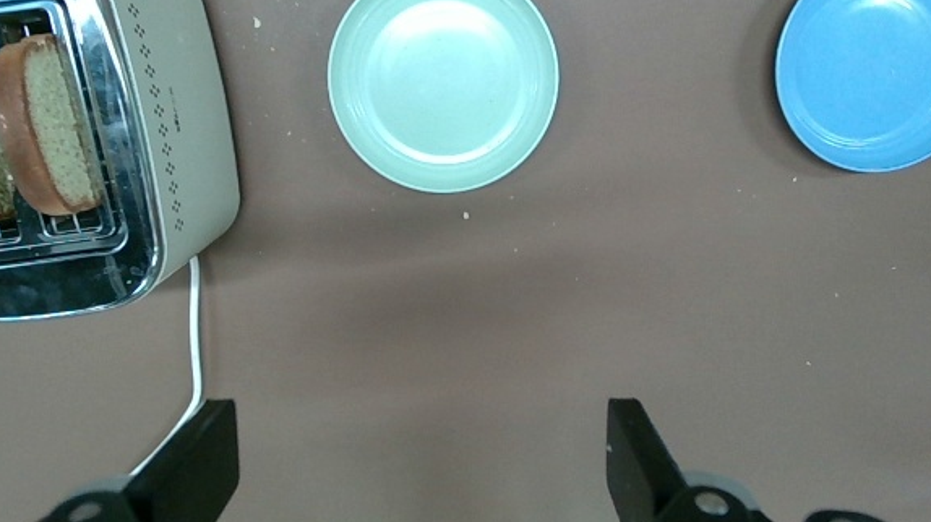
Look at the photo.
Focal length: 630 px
- Would a 16 cm advance along the gripper axis leave the fingertips short of the level of the toaster?
- Yes
- For lining up with the bread slice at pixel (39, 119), which lateral direction is correct for the gripper?
- Left
- Gripper stays still; the toaster moves. Left or right in the image to align?
- Right
- If the bread slice were slid to the toaster, which way would it move in the image, down or up?
- Up
